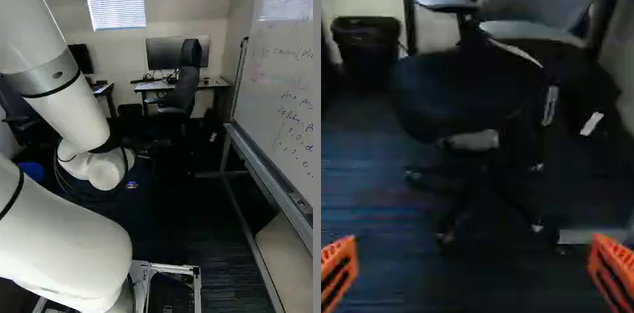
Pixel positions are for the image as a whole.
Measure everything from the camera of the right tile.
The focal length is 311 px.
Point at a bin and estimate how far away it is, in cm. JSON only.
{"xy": [367, 44], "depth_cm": 173.8}
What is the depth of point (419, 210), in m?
1.292
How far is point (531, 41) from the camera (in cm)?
64.8
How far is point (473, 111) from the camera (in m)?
0.875
